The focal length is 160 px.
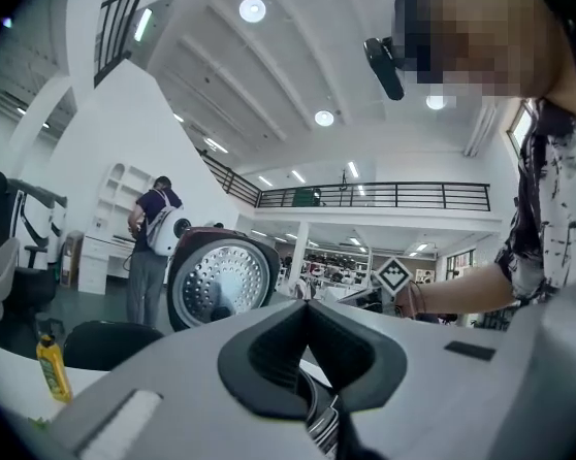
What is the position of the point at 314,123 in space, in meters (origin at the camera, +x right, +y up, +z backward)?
(0.961, 4.168, -5.252)

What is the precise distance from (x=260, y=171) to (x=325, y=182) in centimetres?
326.4

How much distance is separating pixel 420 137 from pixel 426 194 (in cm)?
200.9

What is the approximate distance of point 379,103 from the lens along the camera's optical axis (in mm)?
3560

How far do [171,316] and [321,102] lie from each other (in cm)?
622.4

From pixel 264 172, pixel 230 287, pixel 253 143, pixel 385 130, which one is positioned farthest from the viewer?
pixel 264 172

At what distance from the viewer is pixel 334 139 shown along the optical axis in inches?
203.24

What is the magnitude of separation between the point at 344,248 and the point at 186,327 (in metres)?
7.985

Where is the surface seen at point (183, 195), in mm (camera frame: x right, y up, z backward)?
(-2051, 653, -2730)

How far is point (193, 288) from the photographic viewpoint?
286mm

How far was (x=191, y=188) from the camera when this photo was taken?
2.854 meters

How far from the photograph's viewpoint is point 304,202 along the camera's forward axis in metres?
5.362

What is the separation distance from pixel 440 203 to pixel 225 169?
676.6 centimetres

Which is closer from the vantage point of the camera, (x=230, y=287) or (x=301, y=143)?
(x=230, y=287)

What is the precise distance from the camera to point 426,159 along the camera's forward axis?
3313mm

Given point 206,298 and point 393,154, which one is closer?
point 206,298

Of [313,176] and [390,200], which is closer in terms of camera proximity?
[390,200]

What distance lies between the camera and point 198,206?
3.026m

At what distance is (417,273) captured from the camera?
5.995 meters

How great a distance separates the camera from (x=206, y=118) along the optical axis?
17.483ft

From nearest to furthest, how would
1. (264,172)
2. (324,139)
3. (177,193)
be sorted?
(177,193) < (324,139) < (264,172)

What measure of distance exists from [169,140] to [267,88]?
151.40 inches

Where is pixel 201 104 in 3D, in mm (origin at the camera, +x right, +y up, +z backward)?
(-3454, 4786, -4657)
